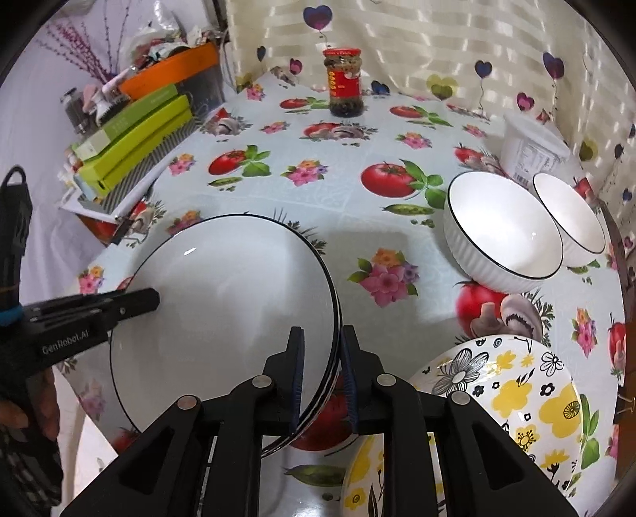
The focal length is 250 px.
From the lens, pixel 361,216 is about two hundred forty-two millimetres away.
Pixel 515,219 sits one hundred eighty millimetres from the camera.
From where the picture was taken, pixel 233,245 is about one hundred eighty millimetres away.
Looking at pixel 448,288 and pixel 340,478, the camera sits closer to pixel 340,478.
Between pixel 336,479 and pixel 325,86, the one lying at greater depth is pixel 325,86.
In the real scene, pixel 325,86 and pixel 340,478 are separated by six hundred ninety-six millimetres, point to point.
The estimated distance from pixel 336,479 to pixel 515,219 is two hundred seventy-three millimetres.
